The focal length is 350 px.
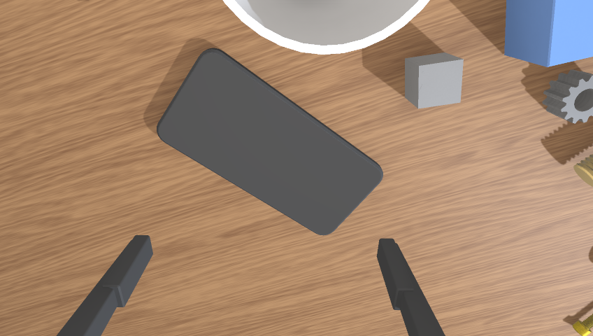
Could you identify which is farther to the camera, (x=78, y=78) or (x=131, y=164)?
(x=131, y=164)

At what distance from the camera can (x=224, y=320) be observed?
0.31 m

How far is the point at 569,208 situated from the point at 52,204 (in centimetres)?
38.7

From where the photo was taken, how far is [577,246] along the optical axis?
0.957 feet

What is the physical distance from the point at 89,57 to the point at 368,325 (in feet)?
0.99

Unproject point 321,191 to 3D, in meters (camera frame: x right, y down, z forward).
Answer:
(0.017, 0.016, 0.248)

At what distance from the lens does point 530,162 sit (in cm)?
25.5

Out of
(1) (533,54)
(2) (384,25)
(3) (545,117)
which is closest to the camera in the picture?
(2) (384,25)

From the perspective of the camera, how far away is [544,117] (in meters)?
0.24

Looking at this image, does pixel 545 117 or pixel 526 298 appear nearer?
pixel 545 117

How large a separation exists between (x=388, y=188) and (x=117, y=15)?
20.6 cm

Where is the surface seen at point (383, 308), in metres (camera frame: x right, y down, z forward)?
(0.077, 0.124, 0.314)

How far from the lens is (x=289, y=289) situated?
0.30 metres

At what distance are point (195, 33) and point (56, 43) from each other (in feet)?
0.26

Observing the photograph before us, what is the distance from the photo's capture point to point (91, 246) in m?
0.27

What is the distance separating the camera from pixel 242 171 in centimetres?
23.9

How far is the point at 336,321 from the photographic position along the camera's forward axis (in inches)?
12.56
